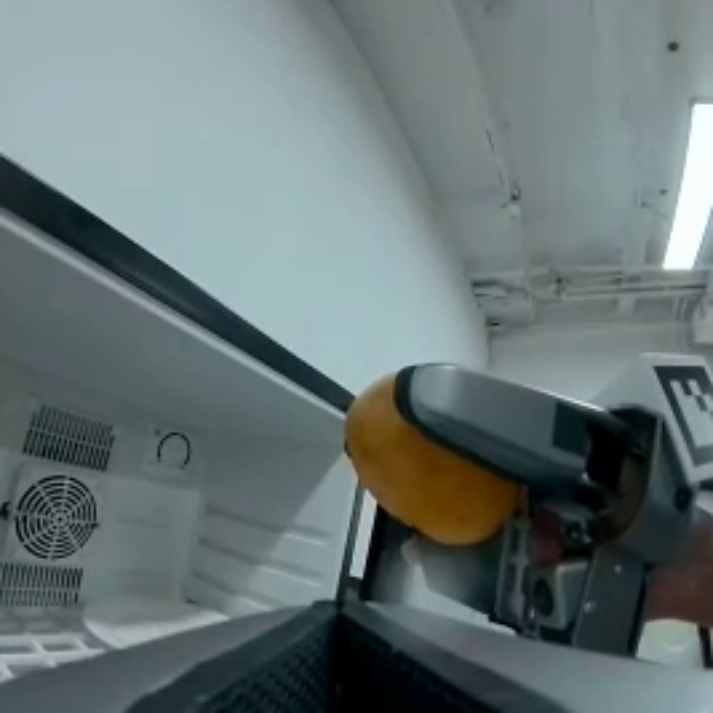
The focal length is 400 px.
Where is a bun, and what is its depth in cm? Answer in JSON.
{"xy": [423, 460], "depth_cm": 15.8}
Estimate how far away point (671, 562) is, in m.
0.141
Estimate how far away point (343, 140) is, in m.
1.413
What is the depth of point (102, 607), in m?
0.346
